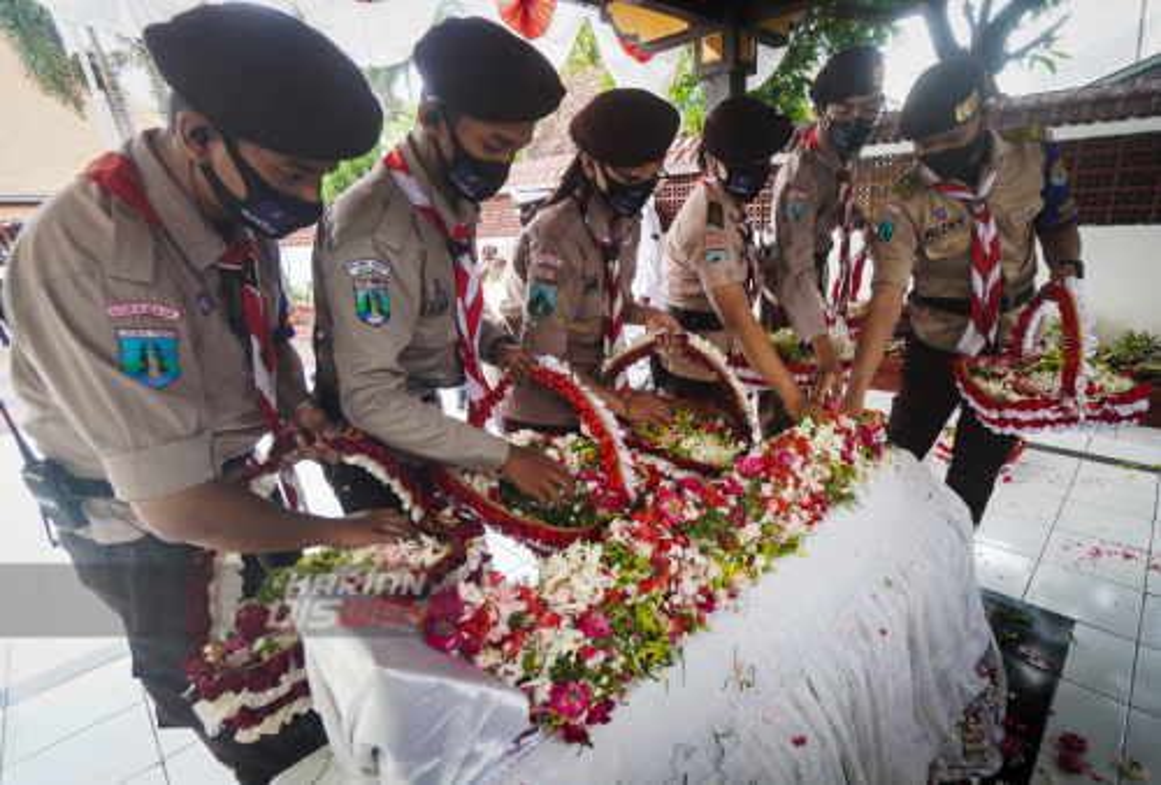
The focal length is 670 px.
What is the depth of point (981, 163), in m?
1.63
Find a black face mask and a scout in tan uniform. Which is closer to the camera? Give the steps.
Black face mask: pixel (261, 200), depth ≈ 96.9 cm
Scout in tan uniform: pixel (426, 261), depth ≈ 117.9 cm
Comparison: 96.9 < 117.9
Answer: black face mask
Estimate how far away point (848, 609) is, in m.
1.16
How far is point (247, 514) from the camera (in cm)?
91.6
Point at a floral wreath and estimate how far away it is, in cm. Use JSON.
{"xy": [224, 598], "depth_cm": 94.1}
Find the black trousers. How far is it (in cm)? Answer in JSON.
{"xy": [934, 414], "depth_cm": 186.5}
